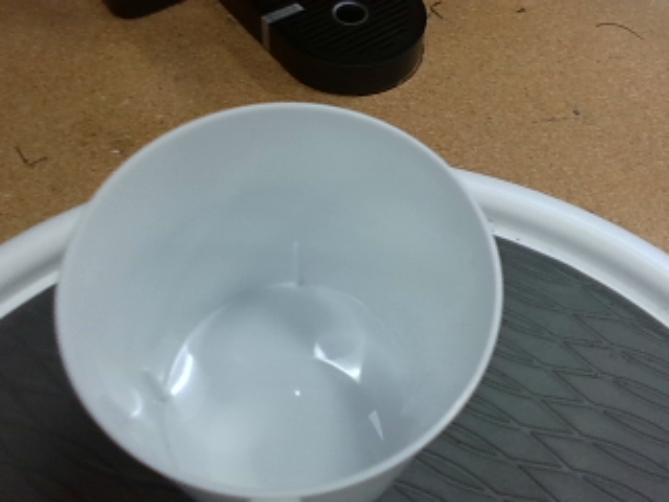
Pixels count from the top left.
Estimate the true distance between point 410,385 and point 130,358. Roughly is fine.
Approximately 7 cm.
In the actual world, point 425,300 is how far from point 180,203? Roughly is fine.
Close to 6 cm.
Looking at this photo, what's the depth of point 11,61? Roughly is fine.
Estimated at 48 cm.
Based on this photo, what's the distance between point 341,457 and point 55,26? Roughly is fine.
Around 47 cm.
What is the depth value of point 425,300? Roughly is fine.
14 cm.
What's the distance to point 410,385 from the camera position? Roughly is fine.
The depth is 16 cm.
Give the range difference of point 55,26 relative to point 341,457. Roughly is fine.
That's about 35 cm.
